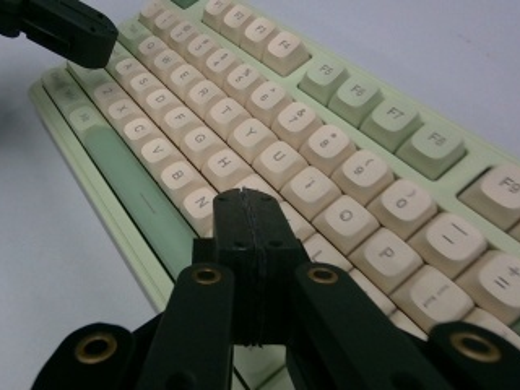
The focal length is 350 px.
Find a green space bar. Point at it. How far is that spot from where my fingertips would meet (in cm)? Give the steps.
Where the fingertips would meet: at (238, 215), depth ≈ 11.2 cm
Green space bar: at (164, 228), depth ≈ 14.7 cm
Forward = object depth - fingertip depth = 14.7 - 11.2 = 3.5 cm
Right of the fingertips ≈ -2.8 cm
Down from the fingertips ≈ 0.7 cm
Distance = √(forward² + right² + down²) = √(3.5² + (-2.8)² + 0.7²) = 4.5 cm
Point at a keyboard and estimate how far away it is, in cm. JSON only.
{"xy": [225, 106], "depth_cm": 17.3}
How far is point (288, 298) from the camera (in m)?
0.074
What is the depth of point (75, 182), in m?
0.206
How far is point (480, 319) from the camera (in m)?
0.107
